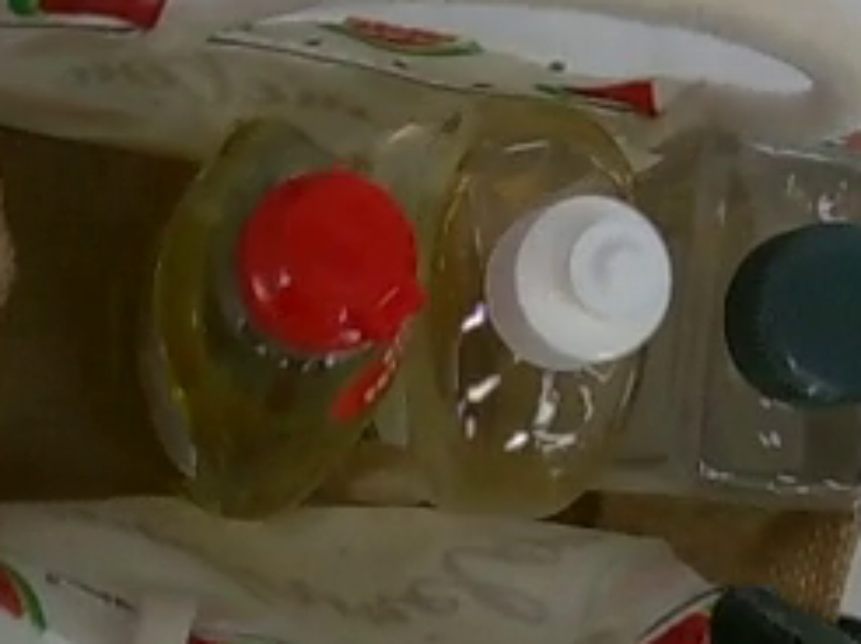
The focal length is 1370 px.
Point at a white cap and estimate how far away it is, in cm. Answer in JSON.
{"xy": [593, 274], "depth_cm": 24.1}
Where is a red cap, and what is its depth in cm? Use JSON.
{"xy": [330, 257], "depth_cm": 21.8}
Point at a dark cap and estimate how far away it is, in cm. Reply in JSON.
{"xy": [820, 316], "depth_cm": 25.8}
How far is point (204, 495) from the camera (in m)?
0.31
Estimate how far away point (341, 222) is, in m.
0.22
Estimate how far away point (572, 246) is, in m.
0.24
